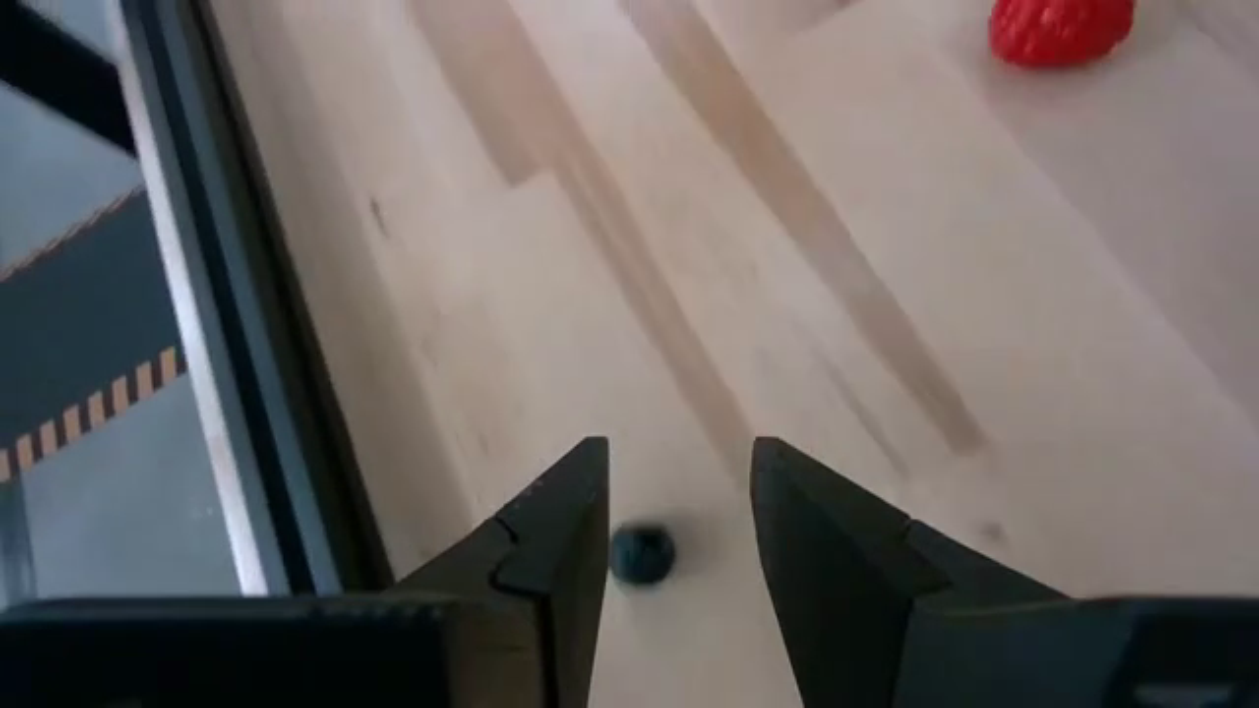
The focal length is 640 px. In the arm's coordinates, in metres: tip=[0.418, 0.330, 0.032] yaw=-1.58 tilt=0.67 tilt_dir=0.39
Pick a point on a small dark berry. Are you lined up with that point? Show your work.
Small dark berry: at (644, 555)
Where the gripper would land if lowered straight down: (728, 484)
Error right in the image ~ -0.017 m
Error up in the image ~ -0.015 m
Image right, in the arm's axes = (cos(yaw), sin(yaw)) = (cos(-1.58), sin(-1.58)) = (-0.009, -1.000)
Image up, in the arm's axes = (-sin(yaw), cos(yaw)) = (1.000, -0.009)
Move = error right * image right + error up * image up = -0.017 * (-0.009, -1.000) + (-0.015) * (1.000, -0.009) = (-0.015, 0.017) m
Goal = tip + move = (0.418, 0.330) + (-0.015, 0.017) = (0.403, 0.347) m
Length of the move = sqrt((-0.015)**2 + 0.017**2) = 0.023 m
Lined up (within 0.02 m)? 0.023 >= 0.02, so no
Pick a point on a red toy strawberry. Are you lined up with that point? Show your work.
Red toy strawberry: at (1061, 30)
Where the gripper would land if lowered straight down: (728, 484)
Error right in the image ~ 0.079 m
Error up in the image ~ 0.096 m
Image right, in the arm's axes = (cos(yaw), sin(yaw)) = (cos(-1.58), sin(-1.58)) = (-0.009, -1.000)
Image up, in the arm's axes = (-sin(yaw), cos(yaw)) = (1.000, -0.009)
Move = error right * image right + error up * image up = 0.079 * (-0.009, -1.000) + 0.096 * (1.000, -0.009) = (0.095, -0.080) m
Goal = tip + move = (0.418, 0.330) + (0.095, -0.080) = (0.513, 0.250) m
Length of the move = sqrt(0.095**2 + (-0.080)**2) = 0.124 m
Lined up (within 0.02 m)? 0.124 >= 0.02, so no
